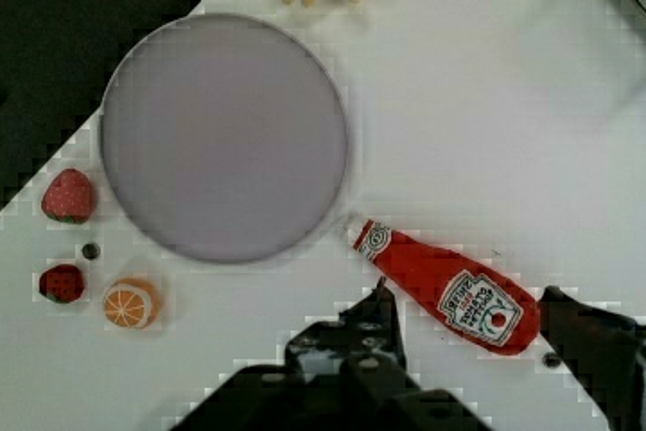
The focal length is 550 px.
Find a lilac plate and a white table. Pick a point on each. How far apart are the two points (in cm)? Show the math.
Lilac plate: pixel (225, 135), depth ≈ 54.6 cm
White table: pixel (514, 135), depth ≈ 56.8 cm
Difference across the image ≈ 29.1 cm
Depth difference = 56.8 - 54.6 = 2.2 cm
Straight-line distance = sqrt(difference across the image^2 + depth difference^2) = sqrt(29.1^2 + 2.2^2) = 29.2 cm
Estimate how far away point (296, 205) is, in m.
0.551
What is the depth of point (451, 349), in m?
0.553
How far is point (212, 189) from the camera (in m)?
0.545
